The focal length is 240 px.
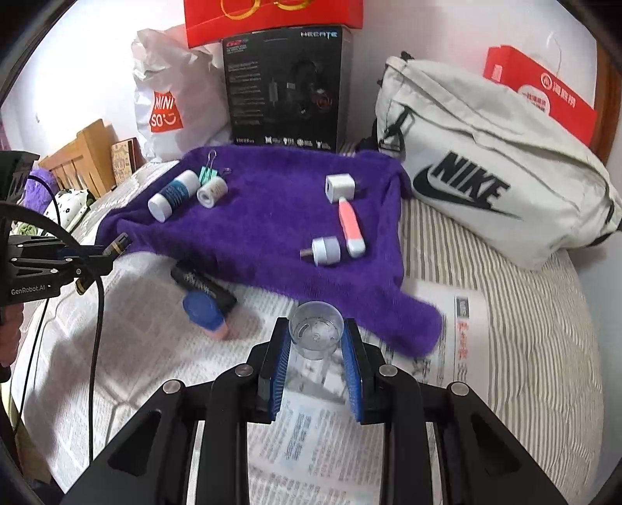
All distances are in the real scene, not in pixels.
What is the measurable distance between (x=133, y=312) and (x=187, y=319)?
0.07 meters

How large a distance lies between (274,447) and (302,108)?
1.436 ft

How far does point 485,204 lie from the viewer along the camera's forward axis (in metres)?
0.22

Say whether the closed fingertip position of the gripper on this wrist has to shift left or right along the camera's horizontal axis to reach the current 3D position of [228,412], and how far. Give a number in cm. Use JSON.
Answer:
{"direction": "left", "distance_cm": 2.6}

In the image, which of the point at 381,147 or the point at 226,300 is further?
the point at 381,147

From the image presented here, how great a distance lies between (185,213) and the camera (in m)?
0.28

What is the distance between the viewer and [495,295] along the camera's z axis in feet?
0.66

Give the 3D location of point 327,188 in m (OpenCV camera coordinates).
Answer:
(0.013, -0.095, 0.287)

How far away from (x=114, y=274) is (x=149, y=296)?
81mm

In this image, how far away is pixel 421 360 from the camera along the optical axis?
0.16 metres

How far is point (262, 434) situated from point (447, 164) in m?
0.31

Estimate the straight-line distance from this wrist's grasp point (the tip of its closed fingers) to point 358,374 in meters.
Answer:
0.06

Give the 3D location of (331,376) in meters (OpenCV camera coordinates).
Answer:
(0.010, 0.081, 0.159)

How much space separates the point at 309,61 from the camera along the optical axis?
10.63 inches

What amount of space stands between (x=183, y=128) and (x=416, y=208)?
0.42 metres

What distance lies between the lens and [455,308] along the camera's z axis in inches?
7.28

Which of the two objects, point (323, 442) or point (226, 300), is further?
point (226, 300)

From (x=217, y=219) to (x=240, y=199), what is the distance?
0.146 feet

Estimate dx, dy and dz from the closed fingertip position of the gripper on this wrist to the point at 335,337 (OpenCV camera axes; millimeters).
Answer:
(9, 2, -8)

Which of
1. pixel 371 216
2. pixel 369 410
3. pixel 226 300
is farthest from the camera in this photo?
pixel 371 216

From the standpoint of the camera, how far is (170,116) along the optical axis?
30.3cm

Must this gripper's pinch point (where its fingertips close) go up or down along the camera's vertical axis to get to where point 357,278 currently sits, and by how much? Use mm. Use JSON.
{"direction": "up", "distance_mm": 27}

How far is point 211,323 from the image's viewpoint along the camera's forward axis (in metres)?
0.15

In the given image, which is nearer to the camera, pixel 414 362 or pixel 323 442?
pixel 323 442

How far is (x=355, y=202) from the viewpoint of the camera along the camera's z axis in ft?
0.93

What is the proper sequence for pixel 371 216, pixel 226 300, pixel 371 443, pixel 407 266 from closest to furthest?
pixel 371 443 < pixel 226 300 < pixel 407 266 < pixel 371 216

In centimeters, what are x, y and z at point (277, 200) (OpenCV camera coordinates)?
(-4.9, -8.0, 28.8)
